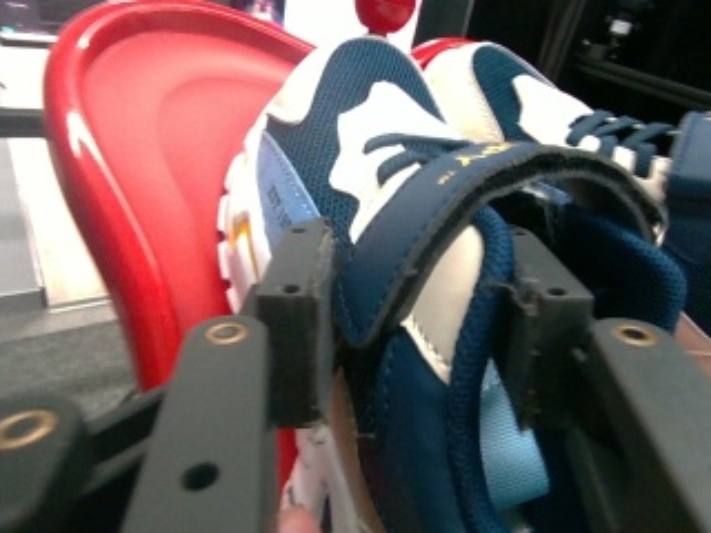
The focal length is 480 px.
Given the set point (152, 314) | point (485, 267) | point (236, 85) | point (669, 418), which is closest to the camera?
point (669, 418)

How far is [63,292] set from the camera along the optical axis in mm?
1642

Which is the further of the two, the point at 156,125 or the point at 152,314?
the point at 156,125

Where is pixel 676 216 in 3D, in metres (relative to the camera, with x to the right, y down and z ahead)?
(0.115, -0.018, 0.167)

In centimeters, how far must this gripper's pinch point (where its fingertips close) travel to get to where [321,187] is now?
4.0

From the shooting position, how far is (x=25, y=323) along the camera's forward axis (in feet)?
4.894

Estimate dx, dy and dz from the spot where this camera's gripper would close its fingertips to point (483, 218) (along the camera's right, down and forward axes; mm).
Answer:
(9, -15, -24)

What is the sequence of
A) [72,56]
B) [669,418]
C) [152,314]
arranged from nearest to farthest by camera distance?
1. [669,418]
2. [152,314]
3. [72,56]

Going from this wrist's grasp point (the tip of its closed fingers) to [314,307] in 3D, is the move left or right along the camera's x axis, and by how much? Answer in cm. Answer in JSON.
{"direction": "left", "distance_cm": 2.1}

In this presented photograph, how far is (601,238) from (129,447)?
101 mm

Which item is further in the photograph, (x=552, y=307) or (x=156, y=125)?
(x=156, y=125)

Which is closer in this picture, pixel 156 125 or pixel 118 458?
pixel 118 458

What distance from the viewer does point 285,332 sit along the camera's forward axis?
8.1 cm

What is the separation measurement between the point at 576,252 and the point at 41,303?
1.780 m

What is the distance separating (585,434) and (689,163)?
13.5cm

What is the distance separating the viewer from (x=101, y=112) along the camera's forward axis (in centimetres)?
16.6

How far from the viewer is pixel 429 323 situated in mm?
85

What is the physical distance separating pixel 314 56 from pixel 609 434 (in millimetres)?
147

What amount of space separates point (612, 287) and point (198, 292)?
4.61 inches

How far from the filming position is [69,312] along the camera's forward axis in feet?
5.158

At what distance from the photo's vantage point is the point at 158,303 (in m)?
0.145

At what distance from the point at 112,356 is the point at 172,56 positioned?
1.454 meters

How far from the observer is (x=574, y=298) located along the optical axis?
0.073 meters

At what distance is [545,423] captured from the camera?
7.7 cm

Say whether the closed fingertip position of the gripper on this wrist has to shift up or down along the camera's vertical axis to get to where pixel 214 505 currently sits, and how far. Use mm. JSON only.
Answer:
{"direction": "down", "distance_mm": 18}

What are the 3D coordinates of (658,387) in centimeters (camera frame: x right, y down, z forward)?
(3.9, 1.6, 6.0)

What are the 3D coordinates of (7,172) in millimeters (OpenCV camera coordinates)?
(-932, -254, 1310)
